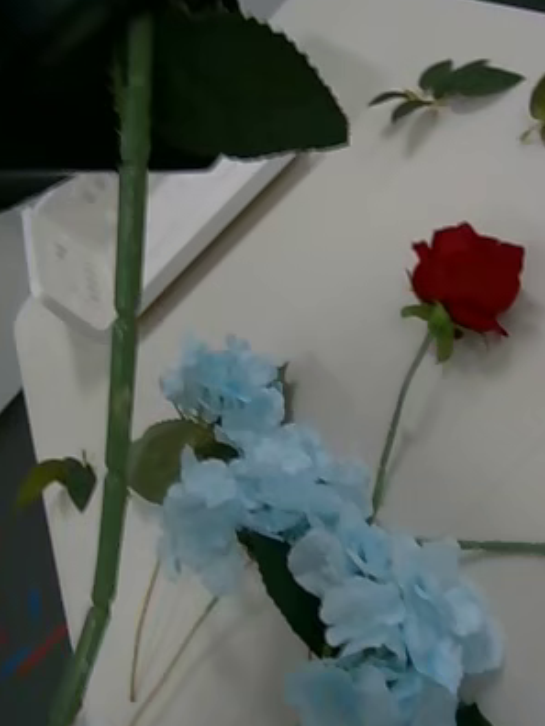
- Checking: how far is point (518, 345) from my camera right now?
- 504 millimetres
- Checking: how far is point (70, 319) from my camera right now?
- 856 millimetres
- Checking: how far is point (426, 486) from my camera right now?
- 493 millimetres
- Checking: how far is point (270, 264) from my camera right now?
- 772 millimetres
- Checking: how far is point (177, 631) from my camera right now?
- 580 millimetres
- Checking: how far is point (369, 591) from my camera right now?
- 365 millimetres
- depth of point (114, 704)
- 582 millimetres
